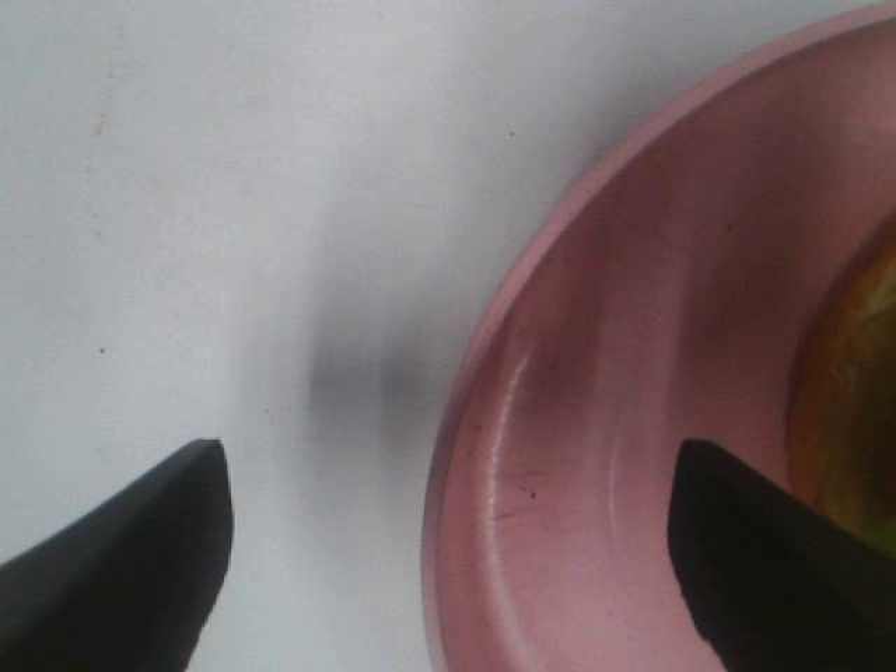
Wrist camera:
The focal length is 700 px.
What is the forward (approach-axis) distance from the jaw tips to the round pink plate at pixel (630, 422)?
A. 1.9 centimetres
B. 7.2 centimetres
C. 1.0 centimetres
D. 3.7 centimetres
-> D.
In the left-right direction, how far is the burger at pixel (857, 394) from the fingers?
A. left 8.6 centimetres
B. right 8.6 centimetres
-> B.
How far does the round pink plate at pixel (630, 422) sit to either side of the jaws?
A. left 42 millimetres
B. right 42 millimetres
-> B.
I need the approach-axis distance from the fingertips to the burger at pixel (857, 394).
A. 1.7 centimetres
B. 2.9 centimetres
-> B.
